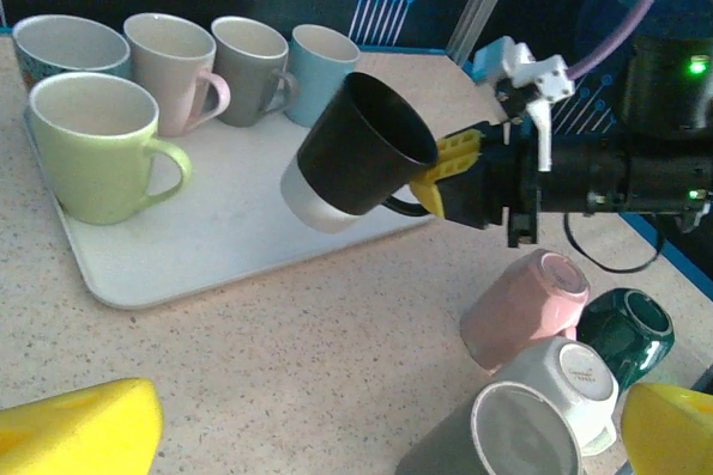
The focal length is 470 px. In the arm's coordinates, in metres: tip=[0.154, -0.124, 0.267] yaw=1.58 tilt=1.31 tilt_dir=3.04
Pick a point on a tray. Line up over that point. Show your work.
Tray: at (228, 230)
Spot straight below the gripper: below the picture
Offset right in the picture ~ -0.066 m
Offset up in the picture ~ 0.278 m
Picture right, in the arm's axes = (cos(yaw), sin(yaw)) = (cos(1.58), sin(1.58)) = (-0.009, 1.000)
Picture up, in the arm's axes = (-sin(yaw), cos(yaw)) = (-1.000, -0.009)
Move = offset right * picture right + offset up * picture up = -0.066 * (-0.009, 1.000) + 0.278 * (-1.000, -0.009) = (-0.277, -0.069) m
Goal = tip + move = (0.154, -0.124) + (-0.277, -0.069) = (-0.123, -0.193) m
Distance to move = sqrt((-0.277)**2 + (-0.069)**2) = 0.285 m
Lined up already (within 0.02 m)? 0.285 >= 0.02, so no
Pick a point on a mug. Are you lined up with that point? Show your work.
Mug: at (360, 157)
Spot straight below the gripper: below the picture
Offset right in the picture ~ 0.013 m
Offset up in the picture ~ 0.219 m
Picture right, in the arm's axes = (cos(yaw), sin(yaw)) = (cos(1.58), sin(1.58)) = (-0.009, 1.000)
Picture up, in the arm's axes = (-sin(yaw), cos(yaw)) = (-1.000, -0.009)
Move = offset right * picture right + offset up * picture up = 0.013 * (-0.009, 1.000) + 0.219 * (-1.000, -0.009) = (-0.219, 0.011) m
Goal = tip + move = (0.154, -0.124) + (-0.219, 0.011) = (-0.065, -0.113) m
Distance to move = sqrt((-0.219)**2 + 0.011**2) = 0.219 m
Lined up (within 0.02 m)? 0.219 >= 0.02, so no
